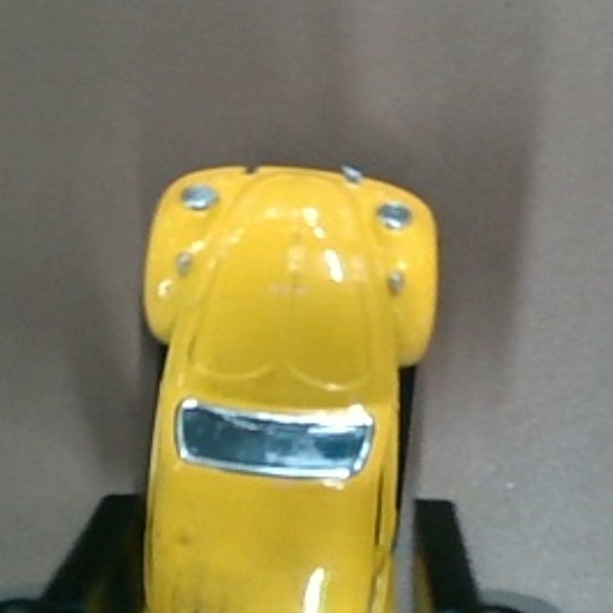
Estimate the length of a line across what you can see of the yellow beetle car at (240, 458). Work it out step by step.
Real size ≈ 3.7 cm
Edges: (152, 457), (402, 462)
Size in pixels = sqrt((402 - 152)^2 + (462 - 457)^2) = 250 px
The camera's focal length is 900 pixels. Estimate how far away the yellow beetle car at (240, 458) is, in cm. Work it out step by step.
Distance from the camera = focal length * real size / size in pixels = 900 * 3.7 / 250 = 13.3 cm
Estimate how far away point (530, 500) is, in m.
0.165
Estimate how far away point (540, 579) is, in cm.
16.8
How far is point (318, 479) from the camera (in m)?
0.130
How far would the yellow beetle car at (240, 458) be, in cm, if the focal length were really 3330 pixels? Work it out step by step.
Distance from the camera = focal length * real size / size in pixels = 3330 * 3.7 / 250 = 49.3 cm
